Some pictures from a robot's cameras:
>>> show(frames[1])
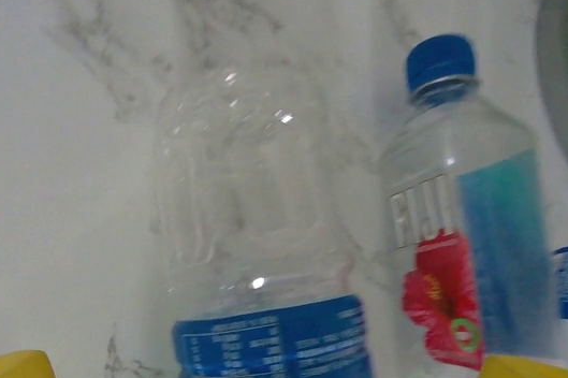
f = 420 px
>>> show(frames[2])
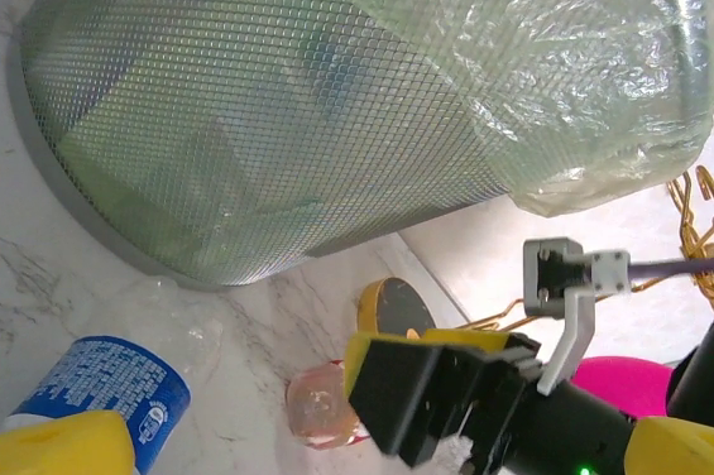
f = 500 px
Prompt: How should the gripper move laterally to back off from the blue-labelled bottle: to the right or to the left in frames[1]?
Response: Left

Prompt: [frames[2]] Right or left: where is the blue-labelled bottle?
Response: Left

